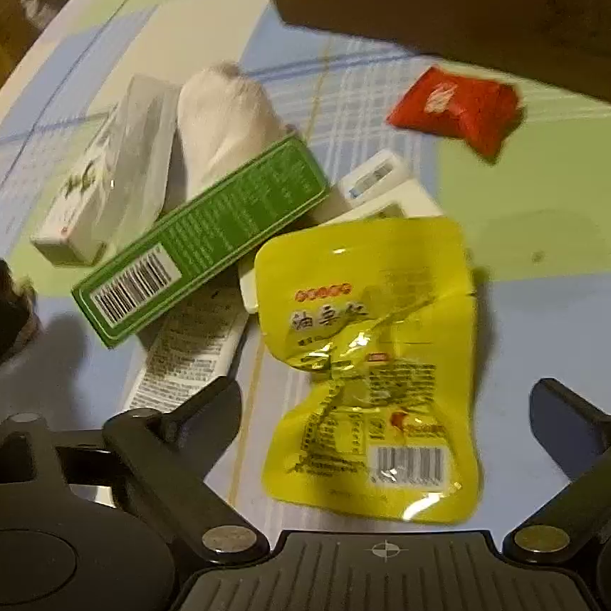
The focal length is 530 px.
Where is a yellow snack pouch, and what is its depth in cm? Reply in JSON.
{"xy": [372, 306], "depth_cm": 18.3}
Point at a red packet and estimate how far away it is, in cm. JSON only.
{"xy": [478, 110], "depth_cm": 25.5}
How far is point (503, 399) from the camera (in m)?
0.189
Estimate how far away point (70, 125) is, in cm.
38.1
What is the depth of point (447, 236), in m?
0.200
